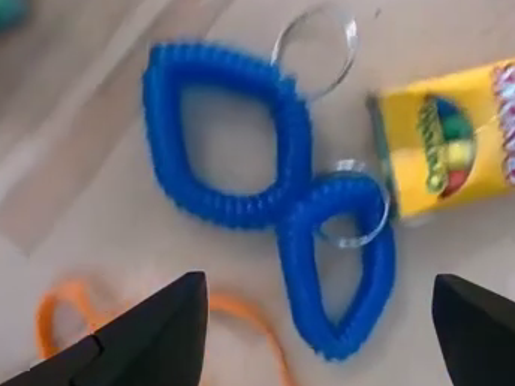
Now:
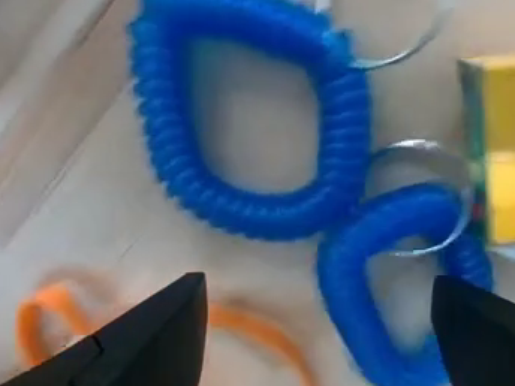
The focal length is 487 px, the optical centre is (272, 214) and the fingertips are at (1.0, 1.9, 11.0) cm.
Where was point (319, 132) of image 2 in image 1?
[276, 148]
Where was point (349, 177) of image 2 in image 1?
[299, 179]
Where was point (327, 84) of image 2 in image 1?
[280, 113]
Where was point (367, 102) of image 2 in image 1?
[308, 125]
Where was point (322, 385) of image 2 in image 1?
[290, 360]
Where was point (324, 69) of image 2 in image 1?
[277, 103]
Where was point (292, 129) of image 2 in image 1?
[257, 147]
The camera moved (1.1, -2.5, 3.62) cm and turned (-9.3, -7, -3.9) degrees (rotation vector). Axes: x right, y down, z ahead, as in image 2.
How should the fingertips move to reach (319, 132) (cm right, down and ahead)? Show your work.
Match in image 1: (276, 148)
Lens distortion: small
With the camera's turn undone = (276, 148) rotated by (9.3, 7, 3.9) degrees = (345, 66)
Shift in y = 66 - 132 = -66 px
Pixels from centre = 66 - 214 = -148 px
Depth = (focal length · move down - pixels from centre · move ahead) / shift = (487 · (-2.5) - (-148) · 3.62) / (-66) = (-1217.5 - (-535.76)) / (-66) = -681.74 / (-66) = 10.3 cm
Right of the camera = (x - centre x) · depth / focal length = (319 - 272) · 10.3 / 487 = 1.0 cm
Down from the camera = (y - centre y) · depth / focal length = (132 - 214) · 10.3 / 487 = -1.7 cm
From the fingertips = (right, down, depth) - fingertips = (1.0, -1.7, 10.3) - (1.0, 1.9, 11.0) = (0.0, -3.6, -0.7) cm
Would closing now pinch that exact spot? no
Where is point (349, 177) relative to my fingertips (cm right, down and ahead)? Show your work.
Match in image 1: (299, 179)
Lens distortion: small
With the camera's turn undone = (299, 179) rotated by (9.3, 7, 3.9) degrees = (366, 101)
Shift in y = 101 - 177 = -76 px
Pixels from centre = 101 - 214 = -113 px
Depth = (focal length · move down - pixels from centre · move ahead) / shift = (487 · (-2.5) - (-113) · 3.62) / (-76) = (-1217.5 - (-409.06)) / (-76) = -808.44 / (-76) = 10.6 cm
Right of the camera = (x - centre x) · depth / focal length = (349 - 272) · 10.6 / 487 = 1.7 cm
Down from the camera = (y - centre y) · depth / focal length = (177 - 214) · 10.6 / 487 = -0.8 cm
From the fingertips = (right, down, depth) - fingertips = (1.7, -0.8, 10.6) - (1.0, 1.9, 11.0) = (0.7, -2.7, -0.4) cm
Would closing now pinch that exact spot? no
